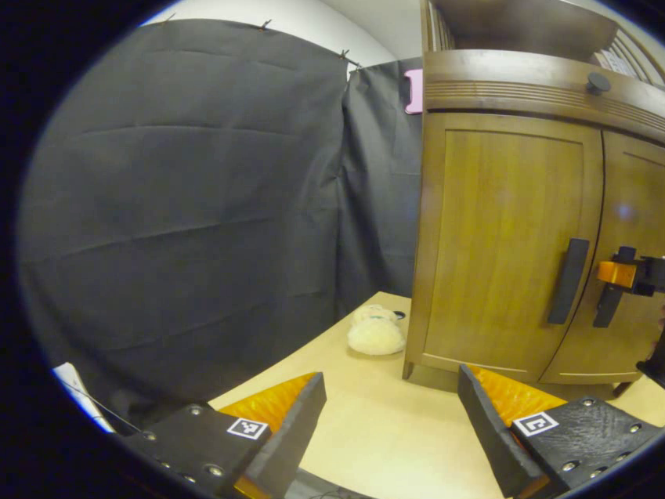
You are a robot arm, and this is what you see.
At what distance from the camera does the point at 473,171 appear? That's 7 inches.
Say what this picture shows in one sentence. A gripper with black and orange jaws faces a light wooden surface holding a brown wooden cabinet and a fluffy cream-coloured object, with black sheets hanging behind and another gripper near a door handle on the right.
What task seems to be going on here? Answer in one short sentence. A robot gripper seems to be reaching for a handle on the wooden furniture, perhaps to open it.
For this image, determine the depth of the point at 482,341. It's about 9 inches away.
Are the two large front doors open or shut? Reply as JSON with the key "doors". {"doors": "shut"}
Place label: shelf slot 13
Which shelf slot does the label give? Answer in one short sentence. The label gives shelf slot 13.
From the camera, how far is the wooden shoe cabinet at 507,218? I'd estimate 7 inches.
